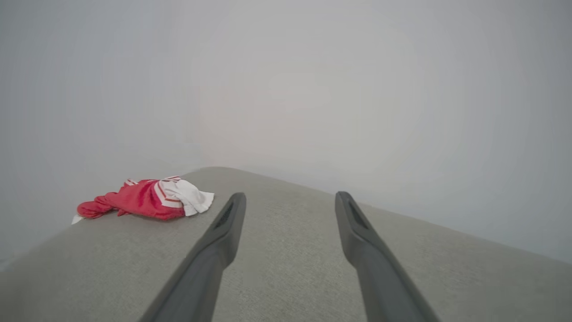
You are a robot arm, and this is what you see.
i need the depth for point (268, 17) 0.550 metres
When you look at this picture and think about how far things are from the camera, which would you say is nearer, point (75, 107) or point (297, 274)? Point (297, 274)
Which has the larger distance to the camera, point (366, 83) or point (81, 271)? Point (366, 83)
